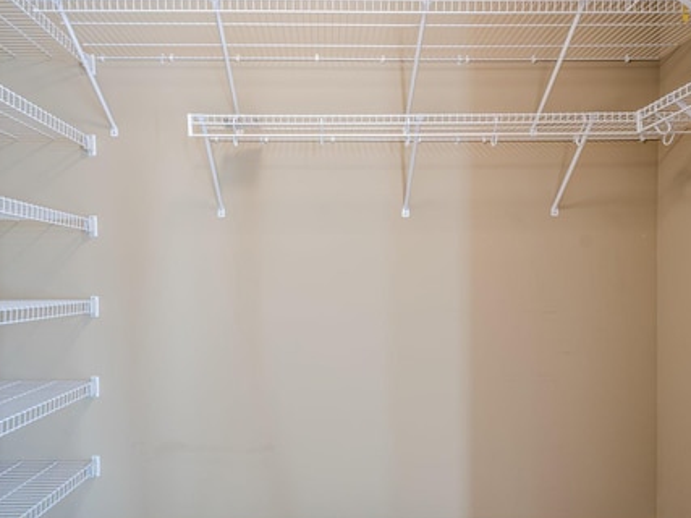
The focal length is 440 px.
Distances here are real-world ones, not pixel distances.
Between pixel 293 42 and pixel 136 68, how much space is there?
0.62m

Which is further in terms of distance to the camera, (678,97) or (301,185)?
(301,185)

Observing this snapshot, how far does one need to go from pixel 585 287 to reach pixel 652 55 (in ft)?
3.07

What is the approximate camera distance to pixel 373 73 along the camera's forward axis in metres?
1.79

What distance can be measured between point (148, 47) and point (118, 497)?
176 cm

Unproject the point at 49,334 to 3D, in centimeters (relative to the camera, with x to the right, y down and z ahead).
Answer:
(-117, 30, 171)

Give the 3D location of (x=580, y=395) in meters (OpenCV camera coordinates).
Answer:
(0.92, 0.54, 1.75)

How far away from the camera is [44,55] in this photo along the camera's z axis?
1.75 metres

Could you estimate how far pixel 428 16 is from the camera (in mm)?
1741

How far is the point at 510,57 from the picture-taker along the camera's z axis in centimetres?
179

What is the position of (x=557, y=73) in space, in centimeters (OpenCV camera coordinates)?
(79, -69, 173)

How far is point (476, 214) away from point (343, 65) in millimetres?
780

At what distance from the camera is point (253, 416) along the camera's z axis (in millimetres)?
1714

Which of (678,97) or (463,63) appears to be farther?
(463,63)

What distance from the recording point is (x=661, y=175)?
1774 millimetres

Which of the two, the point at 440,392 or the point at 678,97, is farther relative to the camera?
the point at 440,392

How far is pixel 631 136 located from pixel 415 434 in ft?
4.64

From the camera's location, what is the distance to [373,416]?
1.73 meters

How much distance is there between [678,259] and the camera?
1669mm

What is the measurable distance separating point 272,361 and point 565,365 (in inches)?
45.5

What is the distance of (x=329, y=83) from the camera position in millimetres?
1781
